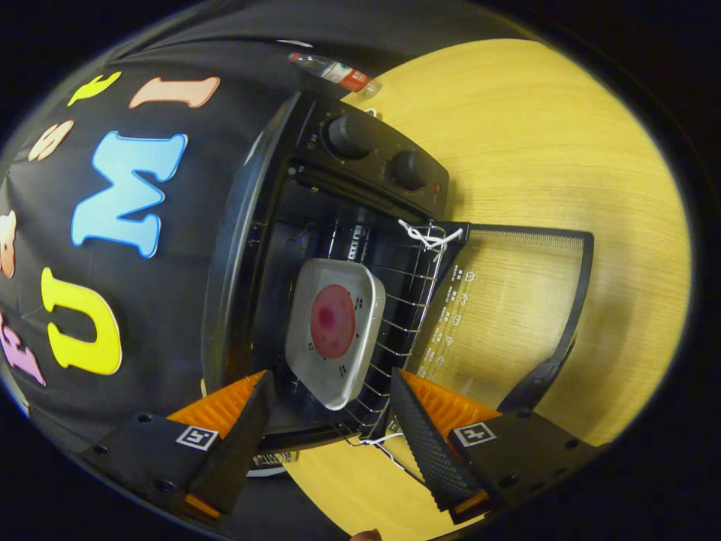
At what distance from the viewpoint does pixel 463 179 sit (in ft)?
0.746

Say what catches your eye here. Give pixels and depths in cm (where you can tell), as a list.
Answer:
- food plate (335, 331): 21.7 cm
- toaster oven (268, 249)

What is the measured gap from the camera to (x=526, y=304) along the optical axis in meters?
0.167

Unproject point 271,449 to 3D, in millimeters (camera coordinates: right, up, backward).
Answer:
(-71, -175, -145)

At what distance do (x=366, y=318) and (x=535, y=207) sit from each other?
0.185 m

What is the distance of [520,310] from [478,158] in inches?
6.96

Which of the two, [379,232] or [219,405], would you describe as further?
[379,232]

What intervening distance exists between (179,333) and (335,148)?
600 millimetres

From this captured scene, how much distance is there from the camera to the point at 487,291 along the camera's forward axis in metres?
0.193

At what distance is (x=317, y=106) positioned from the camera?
0.409 ft

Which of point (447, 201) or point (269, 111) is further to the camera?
point (269, 111)

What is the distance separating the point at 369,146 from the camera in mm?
143

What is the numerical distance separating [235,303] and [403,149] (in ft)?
0.582

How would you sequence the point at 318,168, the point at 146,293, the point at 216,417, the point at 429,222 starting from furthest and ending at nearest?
the point at 146,293 > the point at 429,222 > the point at 318,168 > the point at 216,417

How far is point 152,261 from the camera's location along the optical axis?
42.8 cm

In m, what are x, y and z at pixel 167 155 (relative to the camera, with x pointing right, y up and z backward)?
(-0.473, 0.345, -0.409)

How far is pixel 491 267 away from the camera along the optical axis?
194 millimetres

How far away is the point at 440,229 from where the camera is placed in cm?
18.8
